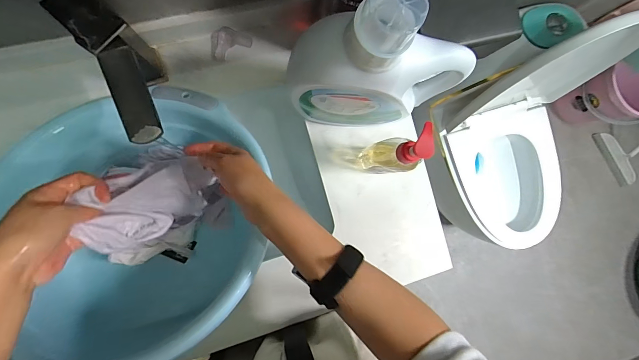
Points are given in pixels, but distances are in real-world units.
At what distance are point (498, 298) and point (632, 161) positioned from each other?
3.091 ft

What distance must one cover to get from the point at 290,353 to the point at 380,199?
27.6 centimetres

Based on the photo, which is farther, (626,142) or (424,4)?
(626,142)

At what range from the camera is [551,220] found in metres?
1.018

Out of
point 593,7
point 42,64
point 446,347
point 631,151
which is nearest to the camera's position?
point 446,347

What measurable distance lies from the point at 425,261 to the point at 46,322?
0.553m

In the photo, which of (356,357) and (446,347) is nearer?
(446,347)

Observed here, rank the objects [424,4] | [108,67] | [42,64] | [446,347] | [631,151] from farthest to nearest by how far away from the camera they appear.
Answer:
[631,151] > [42,64] > [108,67] > [446,347] > [424,4]

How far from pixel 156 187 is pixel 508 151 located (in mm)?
1174

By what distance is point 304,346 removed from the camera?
1.423 feet

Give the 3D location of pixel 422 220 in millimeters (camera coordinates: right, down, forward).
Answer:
(184, 72, 567)

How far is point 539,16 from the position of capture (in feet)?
2.386

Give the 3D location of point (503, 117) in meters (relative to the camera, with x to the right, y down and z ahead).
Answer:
(0.626, -0.210, 1.064)

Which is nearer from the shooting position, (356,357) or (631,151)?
(356,357)

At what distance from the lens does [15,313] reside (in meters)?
0.270

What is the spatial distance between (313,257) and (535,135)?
107.3cm

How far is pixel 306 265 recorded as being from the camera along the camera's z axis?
1.060 feet

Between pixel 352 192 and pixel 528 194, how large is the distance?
2.926 feet

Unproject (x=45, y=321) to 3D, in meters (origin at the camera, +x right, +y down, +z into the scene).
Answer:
(-0.347, 0.181, 0.436)

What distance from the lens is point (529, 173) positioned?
3.673ft

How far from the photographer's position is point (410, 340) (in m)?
0.285

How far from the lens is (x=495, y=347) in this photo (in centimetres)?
179.8

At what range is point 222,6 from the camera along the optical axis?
499mm
